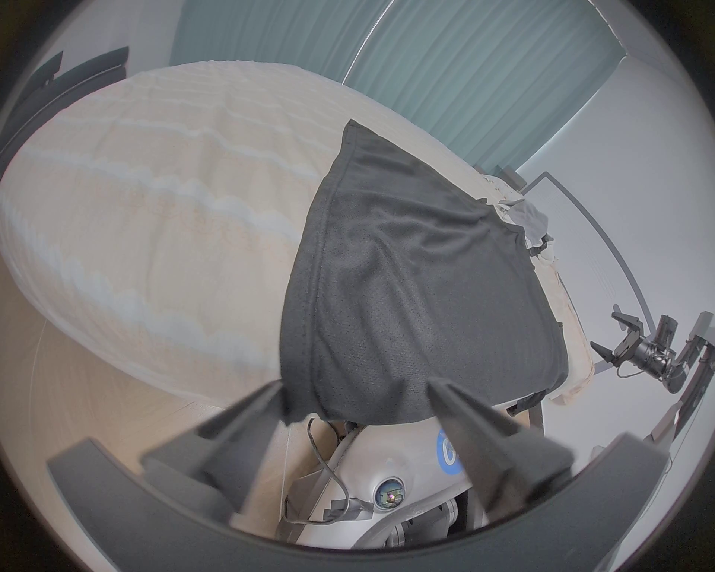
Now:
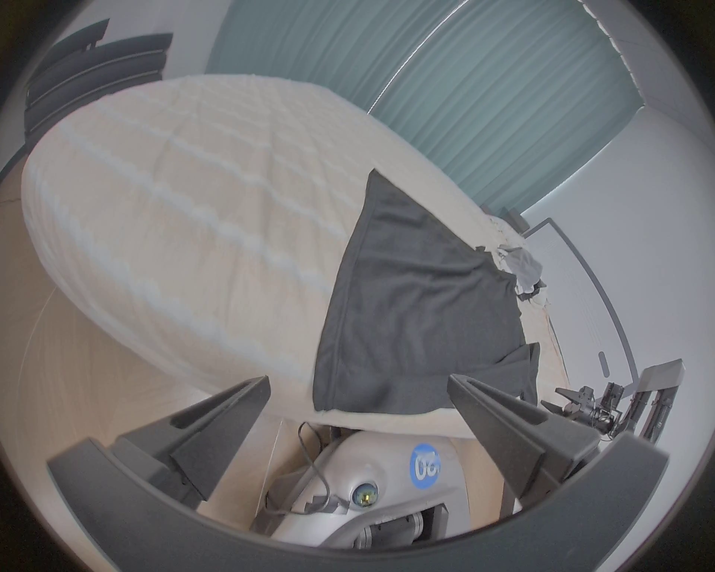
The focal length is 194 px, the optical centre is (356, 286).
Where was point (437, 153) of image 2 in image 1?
[420, 117]
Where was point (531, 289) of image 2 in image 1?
[539, 243]
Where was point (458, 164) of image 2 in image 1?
[443, 126]
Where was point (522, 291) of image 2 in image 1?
[531, 245]
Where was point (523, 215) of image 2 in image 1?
[518, 171]
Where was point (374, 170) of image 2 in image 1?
[352, 121]
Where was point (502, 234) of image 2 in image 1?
[500, 192]
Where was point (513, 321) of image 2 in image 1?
[529, 276]
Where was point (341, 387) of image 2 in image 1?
[325, 372]
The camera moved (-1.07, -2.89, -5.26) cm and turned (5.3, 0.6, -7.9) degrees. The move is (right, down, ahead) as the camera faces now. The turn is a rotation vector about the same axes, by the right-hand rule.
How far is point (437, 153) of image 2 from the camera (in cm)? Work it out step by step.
Same point in image 1: (420, 117)
Lens distortion: too large to triangulate
Depth by eye ≈ 134.0 cm
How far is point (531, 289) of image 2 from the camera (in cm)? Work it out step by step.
Same point in image 1: (539, 243)
Lens distortion: too large to triangulate
Depth by eye ≈ 61.5 cm
